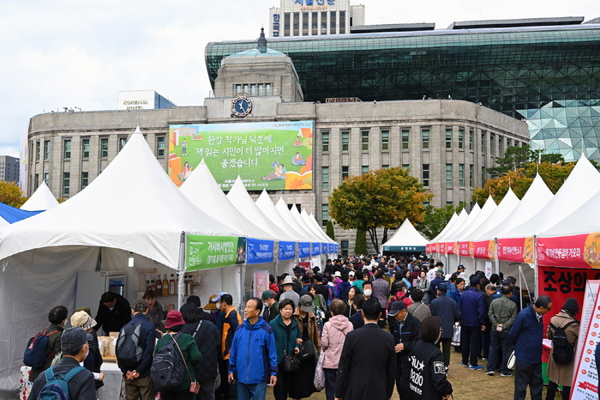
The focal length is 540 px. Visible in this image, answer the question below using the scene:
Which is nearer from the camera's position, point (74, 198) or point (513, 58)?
point (74, 198)

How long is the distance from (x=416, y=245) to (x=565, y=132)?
2101 inches

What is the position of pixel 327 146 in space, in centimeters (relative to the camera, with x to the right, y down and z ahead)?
(302, -599, 6075)

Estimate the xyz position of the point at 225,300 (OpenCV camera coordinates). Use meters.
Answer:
(-1.07, 1.42, 7.74)

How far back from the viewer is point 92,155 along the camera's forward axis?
6256 cm

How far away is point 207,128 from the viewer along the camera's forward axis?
5869cm

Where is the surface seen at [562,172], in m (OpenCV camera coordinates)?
(21.31, -2.19, 44.09)

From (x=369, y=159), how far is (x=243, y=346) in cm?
5518

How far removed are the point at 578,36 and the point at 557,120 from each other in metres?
11.8

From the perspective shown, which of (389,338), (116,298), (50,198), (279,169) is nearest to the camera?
(389,338)

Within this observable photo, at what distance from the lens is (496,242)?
506 inches

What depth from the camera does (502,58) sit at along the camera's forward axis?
2958 inches

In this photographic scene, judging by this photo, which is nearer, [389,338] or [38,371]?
[389,338]

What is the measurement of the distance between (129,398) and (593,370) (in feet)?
18.1

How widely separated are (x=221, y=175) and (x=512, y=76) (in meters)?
46.9

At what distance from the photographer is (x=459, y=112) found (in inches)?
2363

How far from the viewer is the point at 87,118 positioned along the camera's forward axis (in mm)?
62812

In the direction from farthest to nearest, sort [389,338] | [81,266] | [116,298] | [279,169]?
[279,169]
[81,266]
[116,298]
[389,338]

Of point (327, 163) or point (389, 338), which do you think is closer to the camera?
point (389, 338)

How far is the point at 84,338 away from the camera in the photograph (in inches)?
173

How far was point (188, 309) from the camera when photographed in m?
6.37

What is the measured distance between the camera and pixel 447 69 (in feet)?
255

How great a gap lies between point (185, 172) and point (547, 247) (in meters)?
52.2
